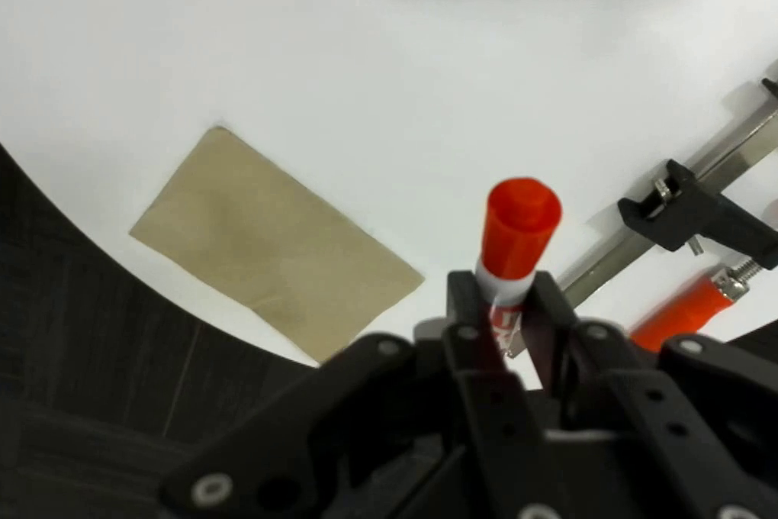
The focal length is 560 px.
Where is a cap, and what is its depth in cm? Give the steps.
Pixel: (522, 201)
Edges: (486, 212), (546, 244)
Size in the image = √((546 - 486)² + (244 - 212)²) = 68 px
Real size ≈ 1.6 cm
Distance from the camera = focal length · real size / size in the image = 560 · 1.6 / 68 = 13.2 cm
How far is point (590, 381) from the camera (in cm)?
11.5
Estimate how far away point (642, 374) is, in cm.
10.4
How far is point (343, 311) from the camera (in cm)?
38.7
